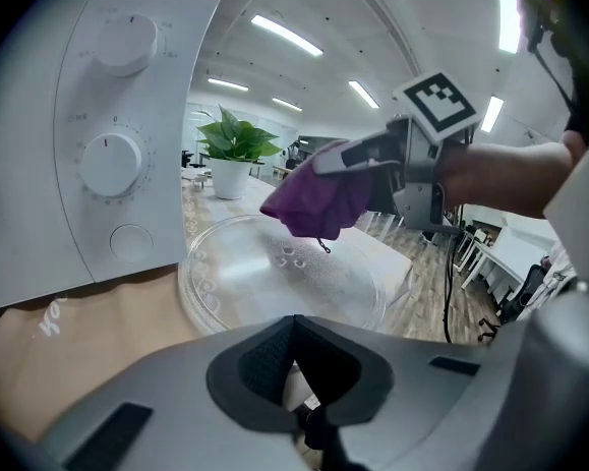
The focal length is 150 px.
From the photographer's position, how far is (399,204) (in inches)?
5.80

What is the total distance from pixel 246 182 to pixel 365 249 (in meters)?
0.336

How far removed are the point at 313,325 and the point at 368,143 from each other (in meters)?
0.175

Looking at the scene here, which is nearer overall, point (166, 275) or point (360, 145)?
point (166, 275)

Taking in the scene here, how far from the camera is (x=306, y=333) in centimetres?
8.3

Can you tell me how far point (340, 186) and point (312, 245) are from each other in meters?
0.105

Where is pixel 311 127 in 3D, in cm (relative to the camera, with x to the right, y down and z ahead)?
(61.8, -377.3, 477.0)

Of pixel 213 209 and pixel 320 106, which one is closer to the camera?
pixel 213 209

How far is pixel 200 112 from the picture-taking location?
3482mm

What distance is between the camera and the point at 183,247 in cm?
12.6

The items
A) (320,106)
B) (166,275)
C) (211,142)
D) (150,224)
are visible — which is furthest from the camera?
(320,106)

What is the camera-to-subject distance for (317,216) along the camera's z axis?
0.646 feet

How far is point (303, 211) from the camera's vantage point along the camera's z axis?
0.196 meters

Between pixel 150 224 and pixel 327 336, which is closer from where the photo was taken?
pixel 327 336

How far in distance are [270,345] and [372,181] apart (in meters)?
0.195

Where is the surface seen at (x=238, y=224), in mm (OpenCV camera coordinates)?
(-97, -20, 258)

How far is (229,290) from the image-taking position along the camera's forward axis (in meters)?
0.134

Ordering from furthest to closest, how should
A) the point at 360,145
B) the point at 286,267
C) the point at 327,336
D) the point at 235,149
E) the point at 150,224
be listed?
the point at 235,149
the point at 286,267
the point at 360,145
the point at 150,224
the point at 327,336

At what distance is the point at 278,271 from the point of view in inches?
6.95

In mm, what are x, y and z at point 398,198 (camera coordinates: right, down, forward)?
(111, -40, 147)

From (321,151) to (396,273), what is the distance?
234mm

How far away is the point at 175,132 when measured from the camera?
0.081 m

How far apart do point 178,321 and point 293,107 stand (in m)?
6.416
